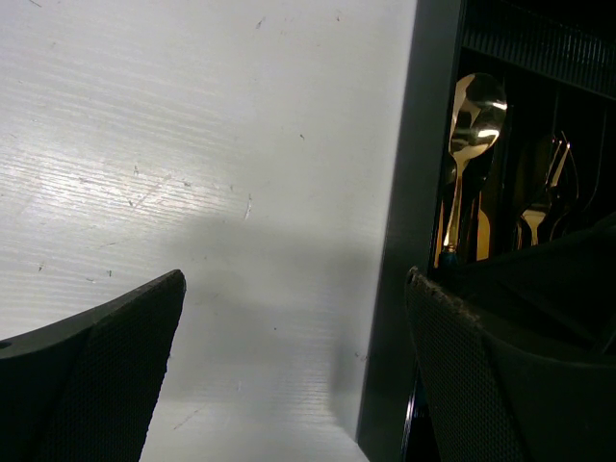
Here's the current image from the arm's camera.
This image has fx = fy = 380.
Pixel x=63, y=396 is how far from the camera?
About 3.0 inches
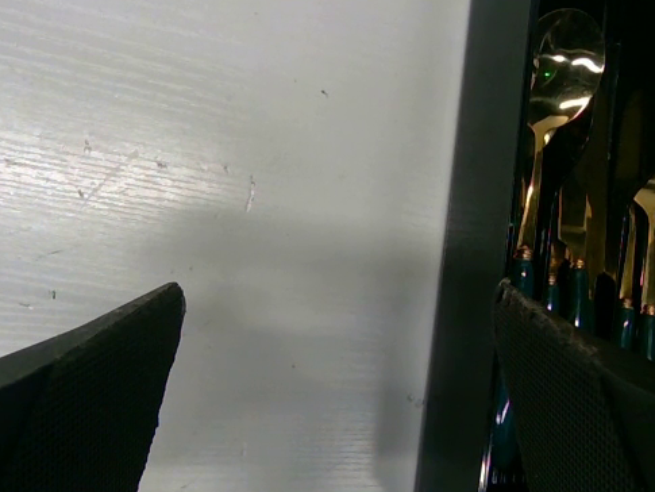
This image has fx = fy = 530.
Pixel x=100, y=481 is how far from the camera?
About 4.1 inches
